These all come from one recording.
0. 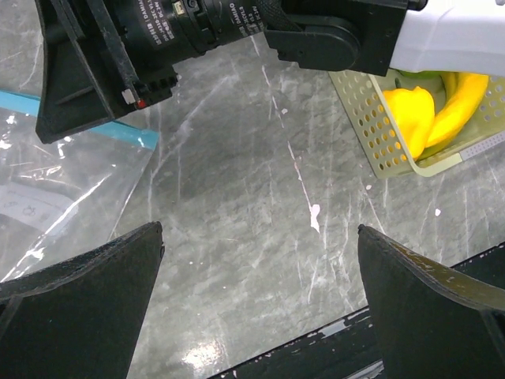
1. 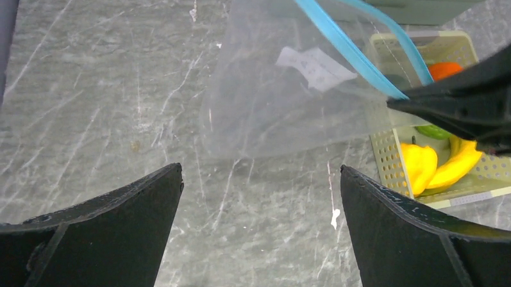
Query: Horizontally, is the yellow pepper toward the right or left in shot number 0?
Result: Right
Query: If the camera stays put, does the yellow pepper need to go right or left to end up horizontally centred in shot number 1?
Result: Left
